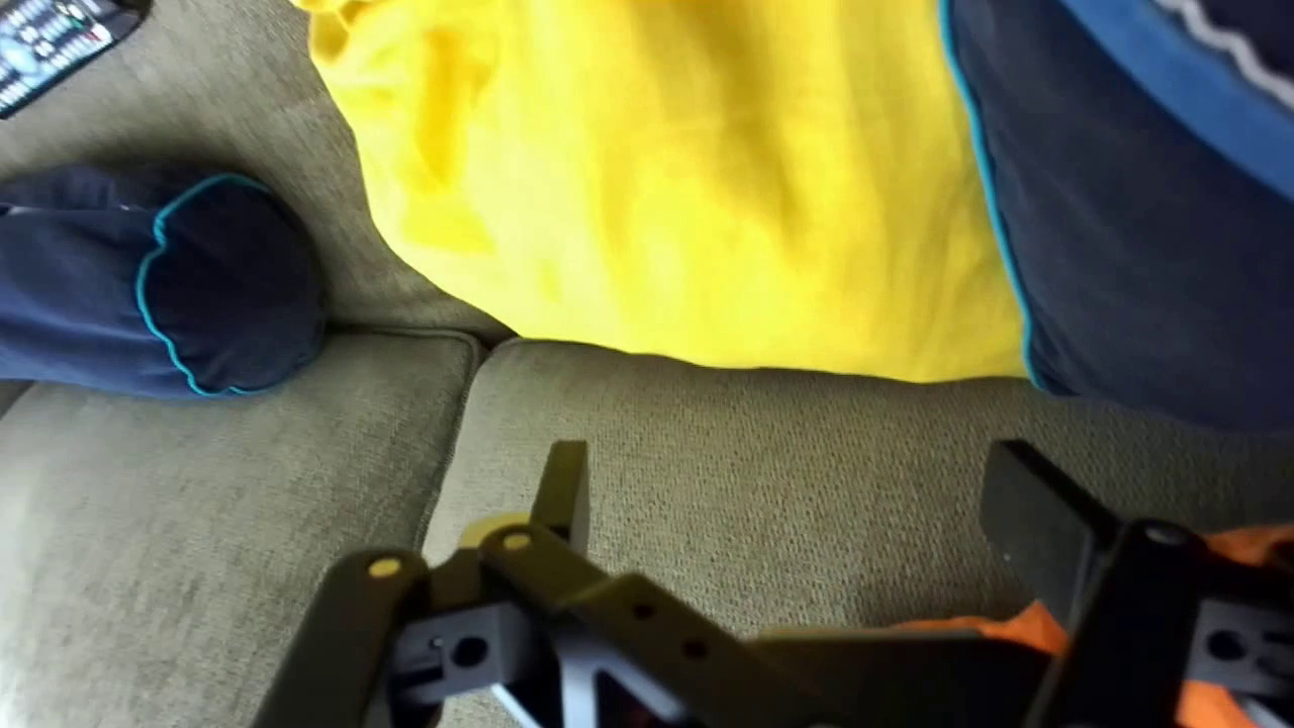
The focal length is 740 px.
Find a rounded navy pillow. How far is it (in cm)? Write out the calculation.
Location: (232, 283)
Opposite edges: (164, 161), (164, 397)
Size in the image = 397 − 161 = 236 px
True size ≈ 16.9 cm
Depth = focal length × true size / size in the image = 740 × 16.9 / 236 = 53.0 cm
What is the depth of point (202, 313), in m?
0.512
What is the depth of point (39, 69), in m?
0.512
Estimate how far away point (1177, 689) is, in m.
0.077
